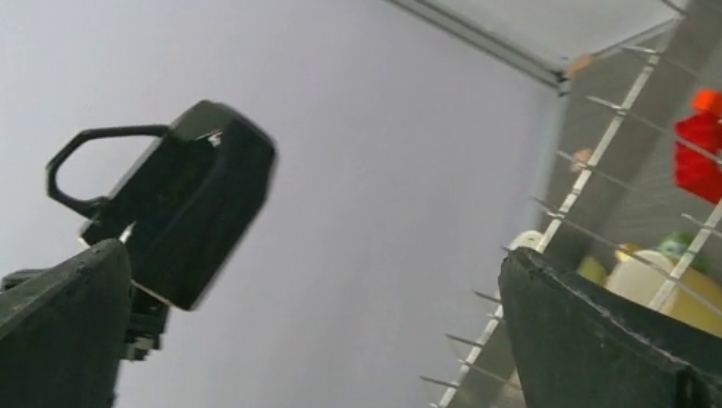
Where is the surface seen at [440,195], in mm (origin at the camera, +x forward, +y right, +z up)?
(1025, 125, 15)

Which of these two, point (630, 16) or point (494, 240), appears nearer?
point (630, 16)

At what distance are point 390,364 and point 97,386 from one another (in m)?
0.861

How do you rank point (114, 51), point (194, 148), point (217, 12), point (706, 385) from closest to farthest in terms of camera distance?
point (706, 385)
point (194, 148)
point (114, 51)
point (217, 12)

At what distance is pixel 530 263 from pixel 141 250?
10.78 inches

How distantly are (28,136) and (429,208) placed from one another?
58.9 centimetres

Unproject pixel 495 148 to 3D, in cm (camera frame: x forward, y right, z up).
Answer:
(107.7, 22.5, 9.4)

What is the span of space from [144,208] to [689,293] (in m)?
0.487

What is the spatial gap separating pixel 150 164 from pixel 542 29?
2.678ft

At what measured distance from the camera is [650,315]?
102 mm

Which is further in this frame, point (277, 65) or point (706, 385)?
point (277, 65)

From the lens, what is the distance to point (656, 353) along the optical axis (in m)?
0.085

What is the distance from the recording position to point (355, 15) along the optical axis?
0.997 metres

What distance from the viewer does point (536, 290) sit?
5.00 inches

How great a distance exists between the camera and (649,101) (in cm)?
32.6

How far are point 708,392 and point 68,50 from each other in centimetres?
89.1

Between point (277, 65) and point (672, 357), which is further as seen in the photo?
point (277, 65)

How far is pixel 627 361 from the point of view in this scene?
0.298 ft

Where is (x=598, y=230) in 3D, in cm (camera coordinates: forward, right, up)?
(34.7, 12.7, -1.4)

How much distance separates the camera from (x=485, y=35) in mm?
1066

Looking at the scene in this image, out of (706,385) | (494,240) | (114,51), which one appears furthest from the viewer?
(494,240)

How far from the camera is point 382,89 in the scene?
3.290 ft

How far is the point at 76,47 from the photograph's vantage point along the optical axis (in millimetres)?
823
